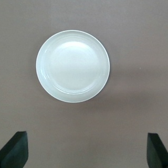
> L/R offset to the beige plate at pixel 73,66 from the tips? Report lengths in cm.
Left: 7 cm.
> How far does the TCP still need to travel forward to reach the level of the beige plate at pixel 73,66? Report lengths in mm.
407 mm.
